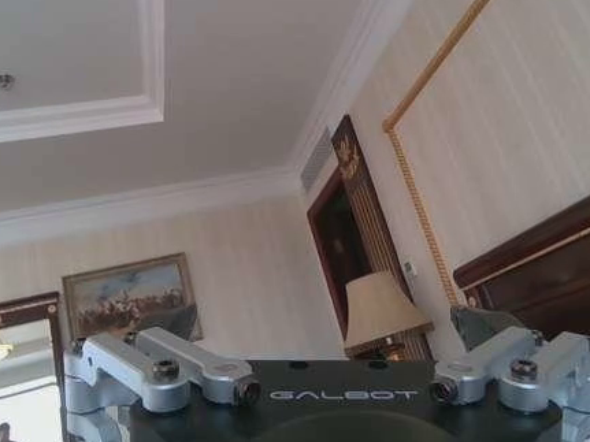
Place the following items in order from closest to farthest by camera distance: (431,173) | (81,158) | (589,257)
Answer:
1. (589,257)
2. (431,173)
3. (81,158)

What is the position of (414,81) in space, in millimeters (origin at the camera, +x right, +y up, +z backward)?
(528, 620, -2339)

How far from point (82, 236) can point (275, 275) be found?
136.8 centimetres

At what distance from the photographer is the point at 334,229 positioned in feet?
12.75

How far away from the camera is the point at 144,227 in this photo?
3.81 m

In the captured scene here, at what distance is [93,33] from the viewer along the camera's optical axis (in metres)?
2.40

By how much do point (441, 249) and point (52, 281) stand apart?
2.54 meters

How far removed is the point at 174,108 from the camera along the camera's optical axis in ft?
9.75

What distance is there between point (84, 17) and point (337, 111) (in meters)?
1.49

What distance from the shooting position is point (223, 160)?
12.352 feet

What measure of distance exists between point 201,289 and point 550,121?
8.750 feet

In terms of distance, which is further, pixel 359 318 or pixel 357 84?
pixel 357 84

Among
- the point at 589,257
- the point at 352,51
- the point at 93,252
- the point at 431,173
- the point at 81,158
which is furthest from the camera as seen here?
the point at 93,252

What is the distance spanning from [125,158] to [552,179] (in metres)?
2.52

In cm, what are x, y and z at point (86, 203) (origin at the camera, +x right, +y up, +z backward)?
(-144.8, 12.6, -373.8)

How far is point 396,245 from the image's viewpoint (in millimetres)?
2808

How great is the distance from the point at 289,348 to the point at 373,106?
182.5cm

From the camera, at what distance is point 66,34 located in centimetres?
236.2

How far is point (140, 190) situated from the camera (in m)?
3.85

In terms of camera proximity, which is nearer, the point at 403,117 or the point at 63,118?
the point at 403,117

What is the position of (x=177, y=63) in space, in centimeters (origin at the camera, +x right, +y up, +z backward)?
(-57.7, 77.4, -259.7)

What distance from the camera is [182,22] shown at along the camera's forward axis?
2.33 metres
